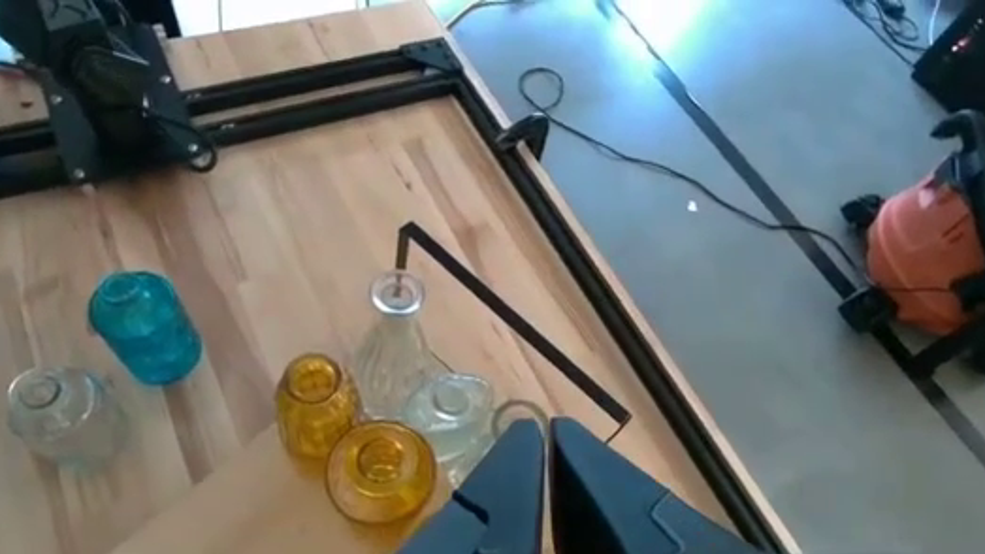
Q1. If I poke the blue vase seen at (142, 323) on its left side, will it slide toward the centre of the photo?
[A] no
[B] yes
A1. B

Q2. Turn this picture upside down. Is the blue vase then on the right or left of the dark frame bar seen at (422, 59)?
[A] right
[B] left
A2. A

Q3. Advising a photographer using on-camera flash on two matching objects: which risks being overexposed, the dark frame bar or the blue vase?
[A] the dark frame bar
[B] the blue vase
A3. B

